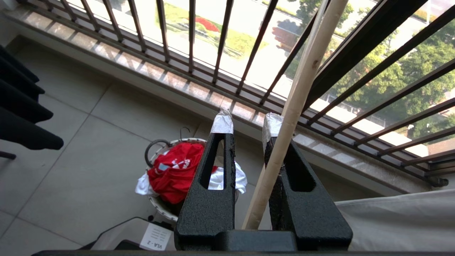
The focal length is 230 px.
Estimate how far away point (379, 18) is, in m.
0.574
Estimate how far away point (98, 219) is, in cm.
115.1
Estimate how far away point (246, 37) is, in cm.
82.7
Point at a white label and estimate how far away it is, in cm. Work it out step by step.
Position in the image: (155, 238)
Edge pixels: (144, 234), (167, 244)
Apparent size = sqrt((167 - 144)**2 + (244 - 234)**2) = 25 px
True size ~ 10.0 cm
Depth = focal length * true size / apparent size = 230 * 10.0 / 25 = 92.0 cm
